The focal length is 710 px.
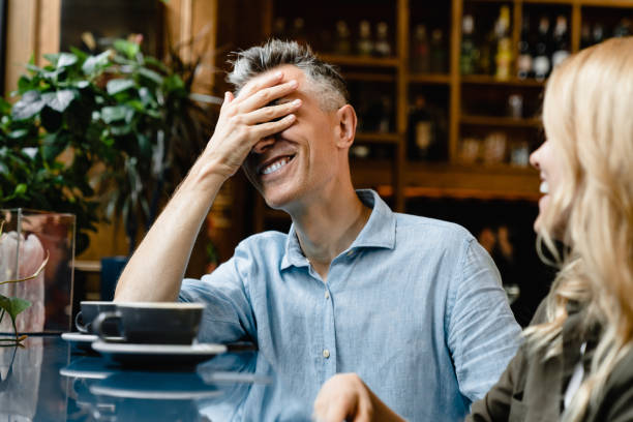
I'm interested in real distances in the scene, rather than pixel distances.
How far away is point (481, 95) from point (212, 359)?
13.9ft

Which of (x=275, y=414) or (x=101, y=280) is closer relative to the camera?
(x=275, y=414)

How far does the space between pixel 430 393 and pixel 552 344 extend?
53 cm

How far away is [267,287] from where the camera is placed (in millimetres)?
1436

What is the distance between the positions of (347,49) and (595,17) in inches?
68.3

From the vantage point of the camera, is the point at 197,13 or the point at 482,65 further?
the point at 482,65

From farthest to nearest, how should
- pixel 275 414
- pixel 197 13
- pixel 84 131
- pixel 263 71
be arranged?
pixel 197 13, pixel 84 131, pixel 263 71, pixel 275 414

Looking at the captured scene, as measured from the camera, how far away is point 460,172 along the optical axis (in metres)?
4.42

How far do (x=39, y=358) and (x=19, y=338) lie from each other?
244 mm

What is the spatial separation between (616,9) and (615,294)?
4693 mm

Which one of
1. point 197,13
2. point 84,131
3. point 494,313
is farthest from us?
point 197,13

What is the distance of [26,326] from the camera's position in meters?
1.38

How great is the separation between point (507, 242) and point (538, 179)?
1.44 ft

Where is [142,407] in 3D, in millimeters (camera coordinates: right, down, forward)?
(-158, 178, 642)

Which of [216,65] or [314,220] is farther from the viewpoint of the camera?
[216,65]

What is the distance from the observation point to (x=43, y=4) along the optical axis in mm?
3445

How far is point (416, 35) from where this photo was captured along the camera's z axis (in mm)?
4664

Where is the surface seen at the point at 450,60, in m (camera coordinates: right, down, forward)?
(0.87, -0.97, 4.58)

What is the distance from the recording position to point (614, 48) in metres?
0.78

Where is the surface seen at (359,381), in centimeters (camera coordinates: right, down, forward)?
(5, 20, 85)

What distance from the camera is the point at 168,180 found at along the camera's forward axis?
2.72m

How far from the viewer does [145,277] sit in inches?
47.7

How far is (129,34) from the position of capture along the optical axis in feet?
11.9
